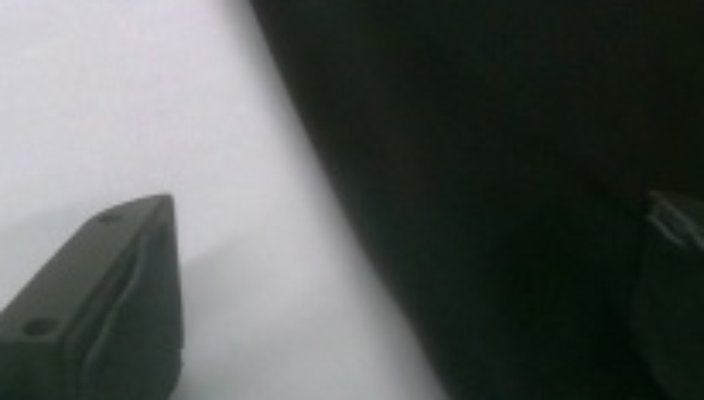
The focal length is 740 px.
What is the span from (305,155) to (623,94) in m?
0.067

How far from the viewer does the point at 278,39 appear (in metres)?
0.120

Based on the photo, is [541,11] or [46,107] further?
[541,11]

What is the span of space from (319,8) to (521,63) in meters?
0.038

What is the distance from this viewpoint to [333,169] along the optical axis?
0.349ft

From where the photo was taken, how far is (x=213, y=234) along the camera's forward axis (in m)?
0.115

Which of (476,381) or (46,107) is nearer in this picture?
(476,381)

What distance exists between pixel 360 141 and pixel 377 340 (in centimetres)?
3.1

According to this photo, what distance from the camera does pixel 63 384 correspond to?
0.062 meters

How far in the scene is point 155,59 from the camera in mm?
130

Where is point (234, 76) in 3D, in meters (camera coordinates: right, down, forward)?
(-0.020, -0.021, 0.124)

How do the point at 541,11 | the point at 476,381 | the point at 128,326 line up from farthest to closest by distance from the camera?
the point at 541,11 → the point at 476,381 → the point at 128,326

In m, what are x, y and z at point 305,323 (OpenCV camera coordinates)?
(-0.007, 0.018, 0.110)

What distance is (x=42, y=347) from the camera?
61 mm

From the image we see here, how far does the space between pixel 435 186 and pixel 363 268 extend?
19mm

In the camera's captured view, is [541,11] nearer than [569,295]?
No

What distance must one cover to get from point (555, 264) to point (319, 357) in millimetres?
36

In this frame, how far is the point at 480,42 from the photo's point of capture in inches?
5.34

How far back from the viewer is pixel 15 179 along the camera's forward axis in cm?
11.5

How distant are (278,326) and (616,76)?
8.1 centimetres

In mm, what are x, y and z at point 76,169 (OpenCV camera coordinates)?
(-44, -5, 118)

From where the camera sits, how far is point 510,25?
0.464 ft

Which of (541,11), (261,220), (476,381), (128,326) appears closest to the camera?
(128,326)
